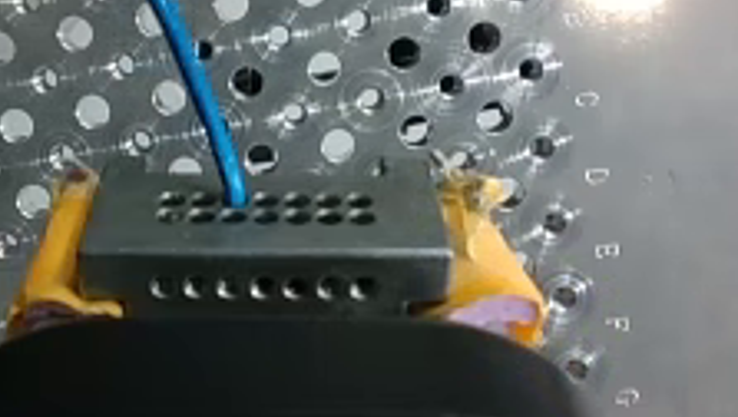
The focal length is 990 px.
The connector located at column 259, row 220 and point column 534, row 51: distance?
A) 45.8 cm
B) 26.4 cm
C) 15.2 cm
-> C
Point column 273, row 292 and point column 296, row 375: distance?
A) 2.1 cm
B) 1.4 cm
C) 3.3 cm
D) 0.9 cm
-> C
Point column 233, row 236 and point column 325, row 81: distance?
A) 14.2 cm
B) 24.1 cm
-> A
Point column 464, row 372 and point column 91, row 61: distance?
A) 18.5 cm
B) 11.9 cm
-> A
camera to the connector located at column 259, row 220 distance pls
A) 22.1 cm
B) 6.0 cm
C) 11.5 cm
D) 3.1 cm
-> C
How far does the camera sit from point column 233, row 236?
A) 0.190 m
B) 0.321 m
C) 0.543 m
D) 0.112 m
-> D
